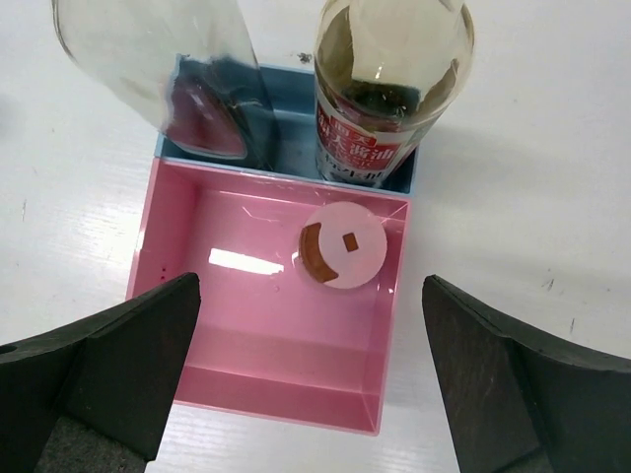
- Given the pourer bottle at (148, 59) and the pink-capped jar at (342, 245), return the one farther from the camera.
- the pink-capped jar
- Estimate how far from the lens the red-label bottle at (380, 89) is.
- 14.7 cm
- Estimate the camera's range to the spot at (578, 453).
- 6.1 cm
- Which would the camera see as farther away: the spot at (239, 262) or the spot at (243, 395)?
- the spot at (239, 262)
- i need the depth for the spot at (73, 72)
- 32.3 cm
- Let me know the depth of the spot at (96, 290).
- 30.8 cm
- Depth reading at the spot at (410, 402)?
- 30.7 cm
- Depth estimate for the spot at (39, 19), please.
- 32.6 cm
